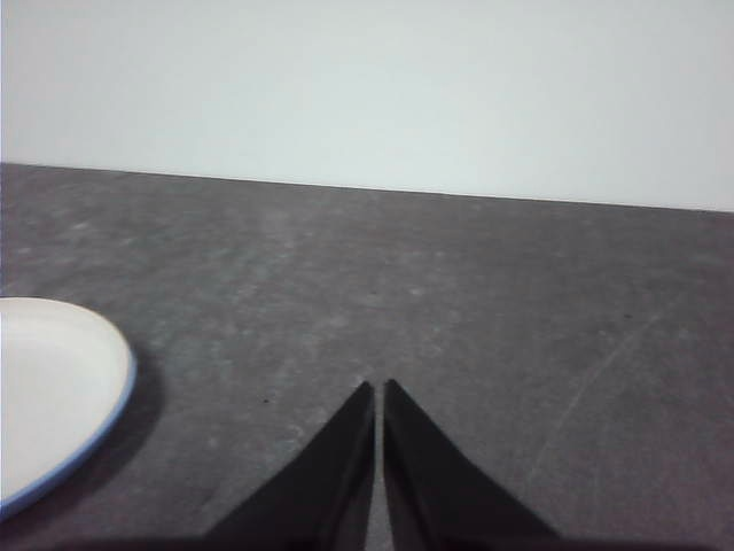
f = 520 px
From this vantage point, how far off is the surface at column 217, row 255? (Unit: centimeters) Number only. 55.4
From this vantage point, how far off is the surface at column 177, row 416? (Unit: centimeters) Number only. 34.4
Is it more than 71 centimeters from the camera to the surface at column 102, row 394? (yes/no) no
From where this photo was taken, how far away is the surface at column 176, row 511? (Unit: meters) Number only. 0.281
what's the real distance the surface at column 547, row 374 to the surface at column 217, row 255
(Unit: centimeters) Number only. 35.4
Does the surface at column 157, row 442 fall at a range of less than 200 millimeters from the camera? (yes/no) no
